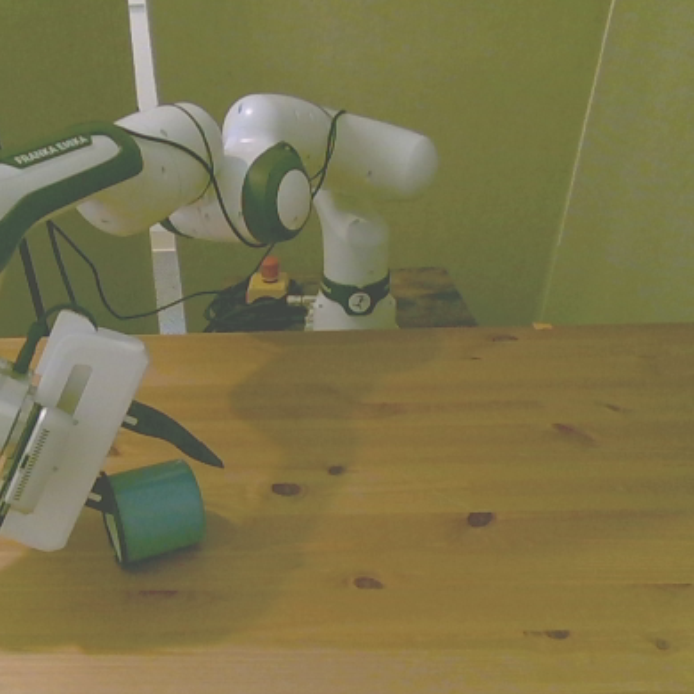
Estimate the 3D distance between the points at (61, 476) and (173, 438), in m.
0.098
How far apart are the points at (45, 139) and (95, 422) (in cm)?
24.1
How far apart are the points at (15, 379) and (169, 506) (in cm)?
18.1
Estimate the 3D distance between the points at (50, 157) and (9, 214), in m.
0.085
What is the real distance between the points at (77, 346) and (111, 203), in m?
0.182
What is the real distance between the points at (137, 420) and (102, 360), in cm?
6.3
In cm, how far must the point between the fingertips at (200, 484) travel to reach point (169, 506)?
3.4
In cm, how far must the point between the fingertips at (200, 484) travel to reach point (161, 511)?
4.2
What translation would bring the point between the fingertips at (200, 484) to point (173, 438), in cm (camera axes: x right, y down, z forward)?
-2.0, -4.5, -3.3
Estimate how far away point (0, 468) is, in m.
0.563
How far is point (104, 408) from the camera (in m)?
0.570
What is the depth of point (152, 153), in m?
0.704
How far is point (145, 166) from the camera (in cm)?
68.9
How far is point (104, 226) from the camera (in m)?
0.713
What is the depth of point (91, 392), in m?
0.564
